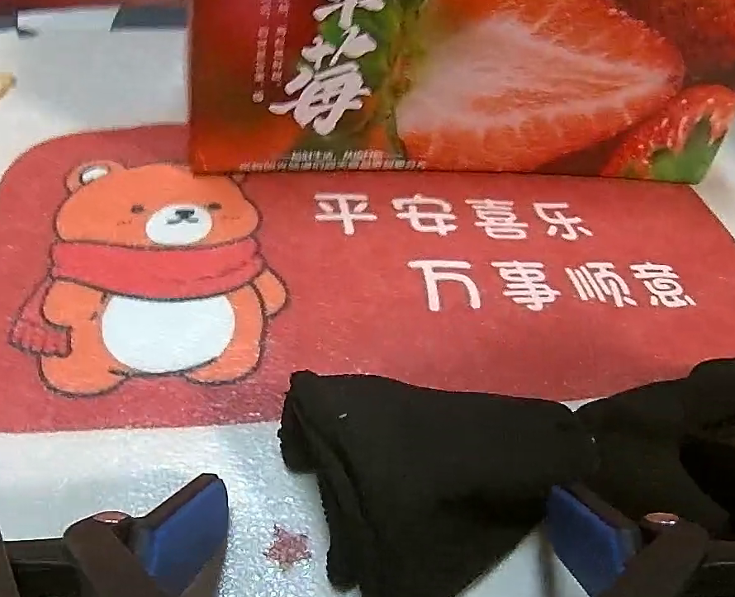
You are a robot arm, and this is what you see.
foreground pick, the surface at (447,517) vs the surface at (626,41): the surface at (447,517)
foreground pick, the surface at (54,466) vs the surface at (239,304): the surface at (54,466)
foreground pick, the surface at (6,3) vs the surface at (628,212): the surface at (628,212)
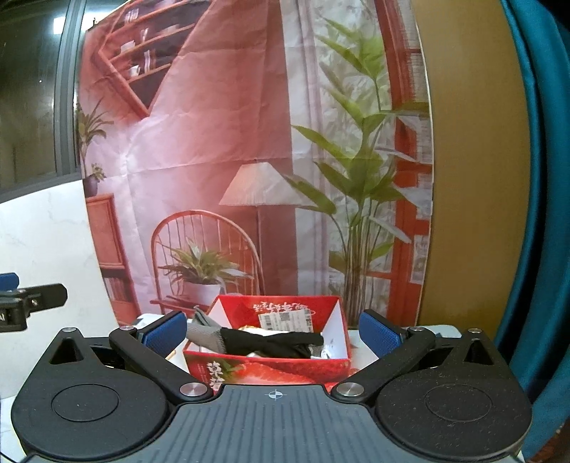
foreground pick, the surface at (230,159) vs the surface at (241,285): the surface at (230,159)
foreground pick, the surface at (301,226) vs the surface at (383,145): the surface at (383,145)
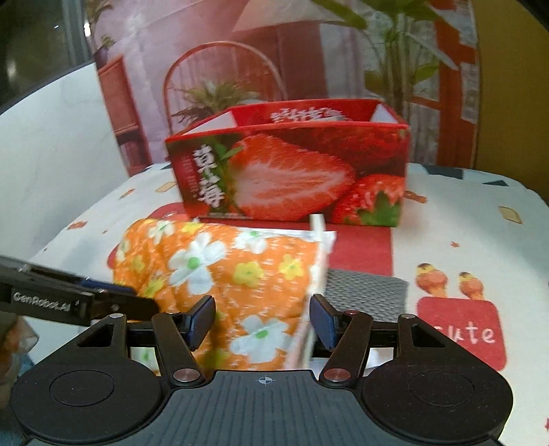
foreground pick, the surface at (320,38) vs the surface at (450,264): the surface at (450,264)
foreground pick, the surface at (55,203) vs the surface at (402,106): the surface at (402,106)
